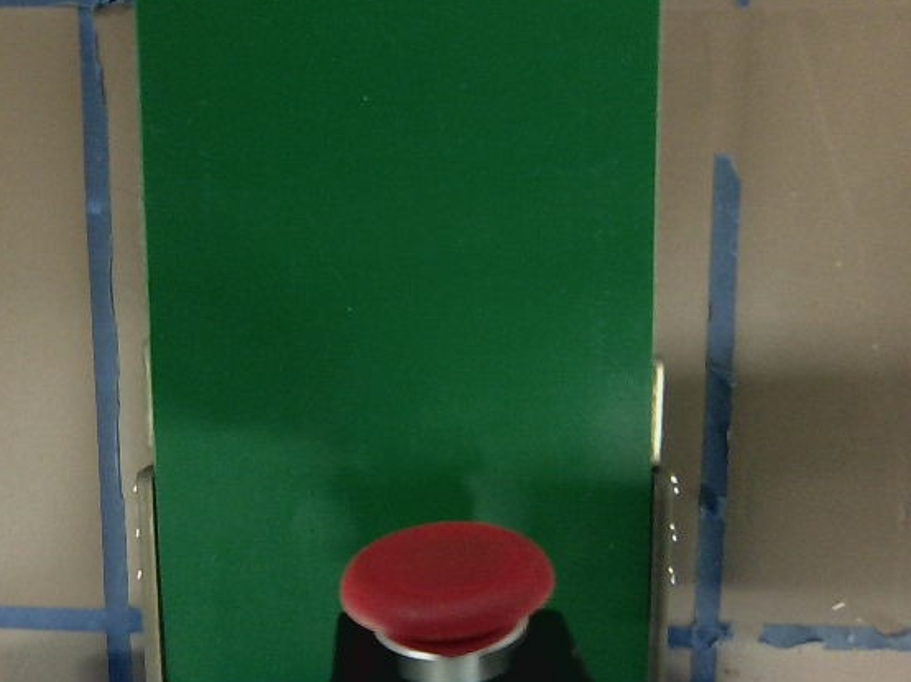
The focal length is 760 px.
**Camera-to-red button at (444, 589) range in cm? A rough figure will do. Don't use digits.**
Fifteen centimetres

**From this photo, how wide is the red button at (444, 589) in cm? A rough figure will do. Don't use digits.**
Four centimetres

